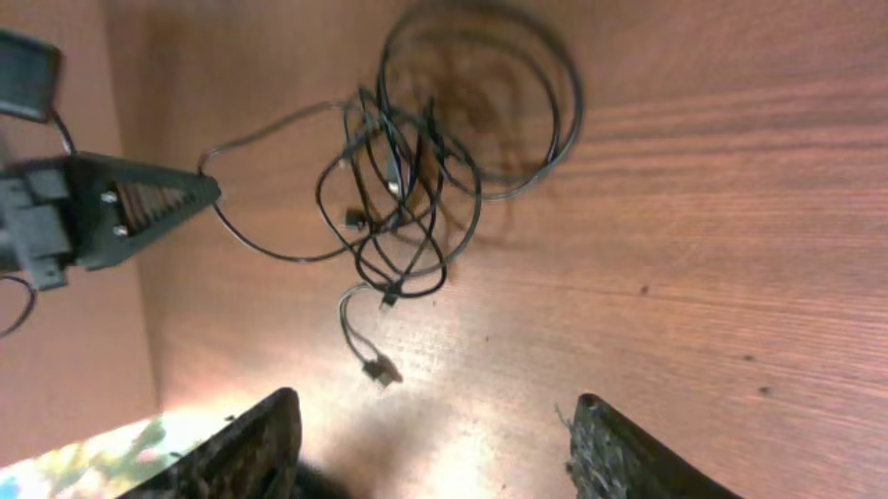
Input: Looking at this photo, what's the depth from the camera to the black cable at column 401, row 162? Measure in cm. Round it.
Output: About 36 centimetres.
